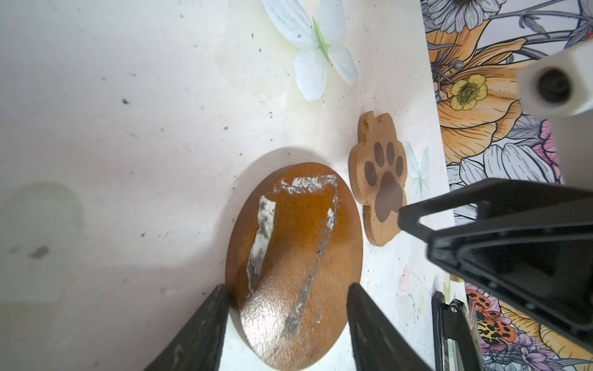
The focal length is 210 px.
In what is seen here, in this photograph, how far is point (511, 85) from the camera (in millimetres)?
373

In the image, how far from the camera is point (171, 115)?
0.290 ft

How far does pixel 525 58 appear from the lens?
0.353m

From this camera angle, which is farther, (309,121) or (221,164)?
(309,121)

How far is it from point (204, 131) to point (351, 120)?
0.132 metres

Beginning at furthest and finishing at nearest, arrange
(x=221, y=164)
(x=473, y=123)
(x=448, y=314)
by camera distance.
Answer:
(x=473, y=123)
(x=448, y=314)
(x=221, y=164)

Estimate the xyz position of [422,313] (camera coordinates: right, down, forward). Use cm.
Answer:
(17.7, 16.7, 27.6)

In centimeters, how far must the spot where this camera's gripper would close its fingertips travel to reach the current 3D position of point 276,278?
1.3

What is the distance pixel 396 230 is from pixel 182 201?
20.9cm

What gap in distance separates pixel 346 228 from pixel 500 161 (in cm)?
47.1

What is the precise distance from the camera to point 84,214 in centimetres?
6.9

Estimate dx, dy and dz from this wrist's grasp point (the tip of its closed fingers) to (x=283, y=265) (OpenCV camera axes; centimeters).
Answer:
(-0.2, -0.9, 1.5)

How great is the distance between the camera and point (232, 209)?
0.104 metres

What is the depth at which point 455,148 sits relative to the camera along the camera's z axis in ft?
1.512

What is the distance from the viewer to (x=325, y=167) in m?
0.139

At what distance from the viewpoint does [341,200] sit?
148 millimetres

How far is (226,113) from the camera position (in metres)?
0.105

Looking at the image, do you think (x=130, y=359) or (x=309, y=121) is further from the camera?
(x=309, y=121)

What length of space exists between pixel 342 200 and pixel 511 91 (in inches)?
18.02

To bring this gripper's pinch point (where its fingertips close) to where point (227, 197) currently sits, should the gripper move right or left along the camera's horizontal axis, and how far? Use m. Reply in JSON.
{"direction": "left", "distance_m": 0.030}

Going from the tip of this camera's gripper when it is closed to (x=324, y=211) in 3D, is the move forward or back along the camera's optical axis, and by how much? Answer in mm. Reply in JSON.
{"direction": "forward", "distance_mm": 41}

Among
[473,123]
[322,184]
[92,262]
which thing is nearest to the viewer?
[92,262]

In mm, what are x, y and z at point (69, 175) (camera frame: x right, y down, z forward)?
(-71, -1, 67)

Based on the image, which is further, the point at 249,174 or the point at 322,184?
the point at 322,184

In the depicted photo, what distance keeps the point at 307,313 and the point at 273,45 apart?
15.0cm

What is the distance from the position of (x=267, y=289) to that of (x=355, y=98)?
16.8cm

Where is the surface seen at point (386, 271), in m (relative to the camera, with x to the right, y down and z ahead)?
(0.099, 0.088, 0.212)
